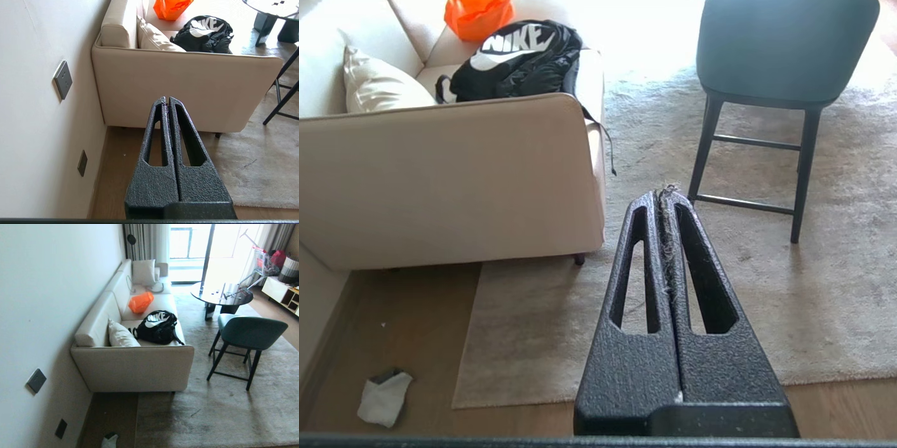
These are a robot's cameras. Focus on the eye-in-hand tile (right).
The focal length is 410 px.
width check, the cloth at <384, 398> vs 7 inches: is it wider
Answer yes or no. No
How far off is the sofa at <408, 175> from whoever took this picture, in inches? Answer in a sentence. The sofa at <408, 175> sits 38.3 inches from the camera.
